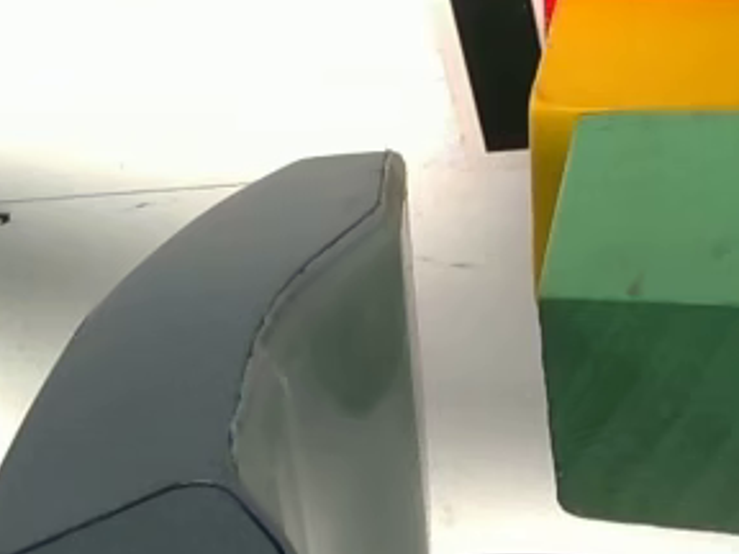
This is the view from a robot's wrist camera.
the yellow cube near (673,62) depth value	14.6 cm.
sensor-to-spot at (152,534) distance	7.3 cm.
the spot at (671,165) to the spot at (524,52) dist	11.4 cm.
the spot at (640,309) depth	10.2 cm.
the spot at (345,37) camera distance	23.5 cm.
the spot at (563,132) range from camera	14.2 cm.
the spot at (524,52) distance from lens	22.6 cm.
